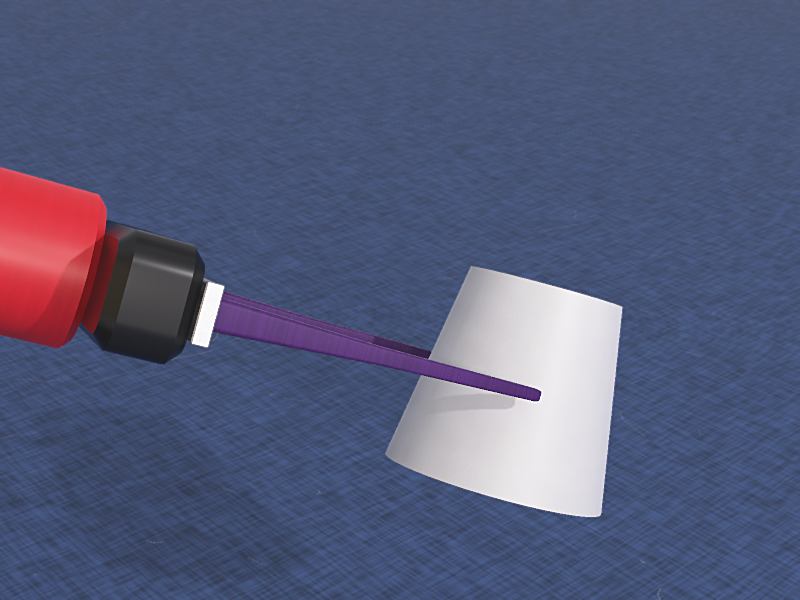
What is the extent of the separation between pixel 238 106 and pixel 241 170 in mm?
189

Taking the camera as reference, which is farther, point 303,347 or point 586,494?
point 586,494

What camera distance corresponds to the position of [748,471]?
79.2 cm

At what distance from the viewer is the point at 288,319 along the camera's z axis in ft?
1.466

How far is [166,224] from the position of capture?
109.1 centimetres

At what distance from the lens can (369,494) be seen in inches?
29.64

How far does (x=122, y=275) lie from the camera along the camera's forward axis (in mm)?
420

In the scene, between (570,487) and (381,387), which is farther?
(381,387)

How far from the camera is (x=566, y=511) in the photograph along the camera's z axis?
0.500 meters

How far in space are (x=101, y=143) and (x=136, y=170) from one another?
8.1cm

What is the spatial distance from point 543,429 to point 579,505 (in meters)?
0.033

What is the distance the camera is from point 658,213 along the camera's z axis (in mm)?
1163

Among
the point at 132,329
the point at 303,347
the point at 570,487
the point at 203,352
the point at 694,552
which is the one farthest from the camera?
the point at 203,352

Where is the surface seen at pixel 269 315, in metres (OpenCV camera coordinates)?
(-0.042, 0.005, 0.444)

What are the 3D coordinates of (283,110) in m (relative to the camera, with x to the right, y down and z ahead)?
(-0.117, -0.190, 1.377)

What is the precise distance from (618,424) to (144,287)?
47.2 cm

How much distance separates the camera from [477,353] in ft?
1.660
